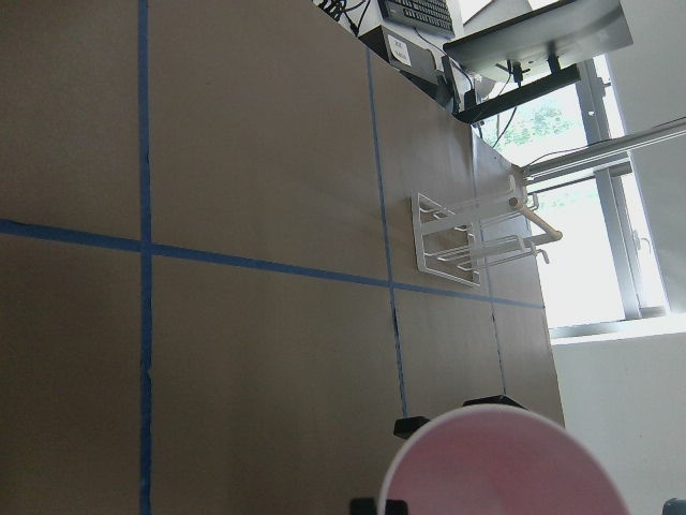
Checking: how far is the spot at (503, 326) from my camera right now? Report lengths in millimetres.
1072 millimetres from the camera.
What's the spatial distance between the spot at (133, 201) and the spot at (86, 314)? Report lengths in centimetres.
About 10.4 centimetres.
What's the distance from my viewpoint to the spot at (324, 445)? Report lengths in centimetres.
Close to 54.8 centimetres.
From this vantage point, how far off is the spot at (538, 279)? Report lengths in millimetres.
Depth: 1368 millimetres.
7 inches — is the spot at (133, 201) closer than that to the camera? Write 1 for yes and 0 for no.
0
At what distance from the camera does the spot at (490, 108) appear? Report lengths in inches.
Approximately 48.6 inches.
